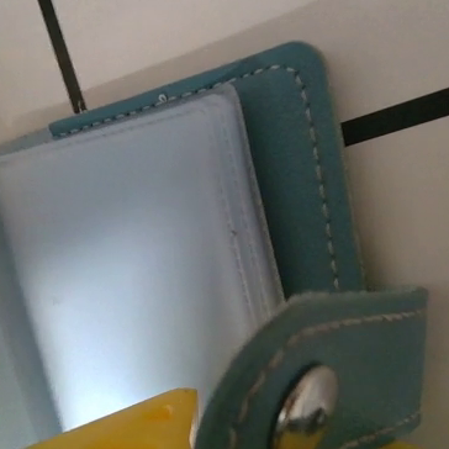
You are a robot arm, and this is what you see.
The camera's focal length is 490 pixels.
Could you tell me the side and height adjustment to line the gripper up with the stitched cover seen at column 312, row 165 in millimetres? Just the number. Count left and up as positive.
-16, 47

Estimate how far from the lens the stitched cover seen at column 312, row 165 is. I need it in millimetres. Just the number.
78

